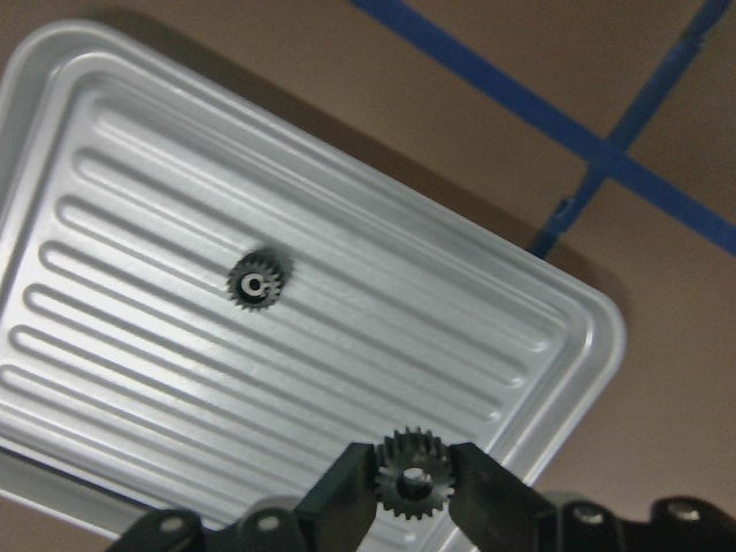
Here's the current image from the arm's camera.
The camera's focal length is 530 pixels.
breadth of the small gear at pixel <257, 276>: 2.3 centimetres
